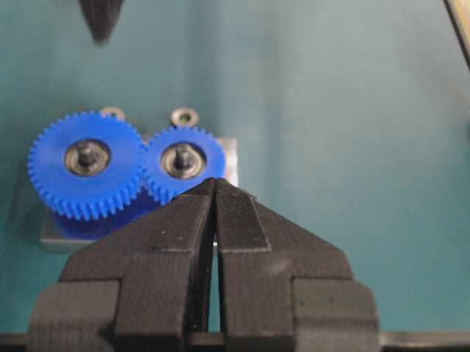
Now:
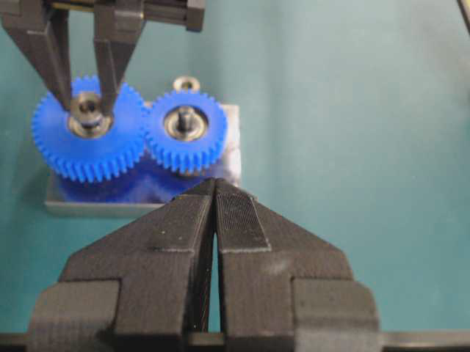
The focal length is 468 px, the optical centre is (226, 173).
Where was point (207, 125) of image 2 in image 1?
[205, 161]
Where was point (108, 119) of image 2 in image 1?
[105, 156]
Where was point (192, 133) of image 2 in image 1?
[189, 170]
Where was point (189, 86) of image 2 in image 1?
[188, 119]
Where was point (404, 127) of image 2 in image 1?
[403, 159]
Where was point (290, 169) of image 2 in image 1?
[289, 202]
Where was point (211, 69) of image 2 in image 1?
[210, 101]
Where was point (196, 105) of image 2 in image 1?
[193, 142]
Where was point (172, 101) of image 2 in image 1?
[169, 138]
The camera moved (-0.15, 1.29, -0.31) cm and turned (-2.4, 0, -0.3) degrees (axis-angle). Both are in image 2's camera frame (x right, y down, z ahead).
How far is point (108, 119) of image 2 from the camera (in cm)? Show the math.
In image 1: (105, 156)
Lens distortion: small
Without the rotation = (105, 156) rotated by (2.4, 0, 0.3) degrees = (105, 136)
Shift in y = 136 − 119 = 17 px
Pixels from centre = 136 − 173 = -37 px
Depth = (focal length × move down − pixels from centre × move ahead) / shift = (468 × 1.29 − (-37) × (-0.31)) / 17 = (603.72 − 11.47) / 17 = 592.25 / 17 = 34.8 cm
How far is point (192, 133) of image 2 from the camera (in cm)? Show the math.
In image 1: (189, 170)
Lens distortion: small
Without the rotation = (189, 170) rotated by (2.4, 0, 0.3) degrees = (189, 150)
Shift in y = 150 − 133 = 17 px
Pixels from centre = 150 − 173 = -23 px
Depth = (focal length × move down − pixels from centre × move ahead) / shift = (468 × 1.29 − (-23) × (-0.31)) / 17 = (603.72 − 7.13) / 17 = 596.59 / 17 = 35.1 cm
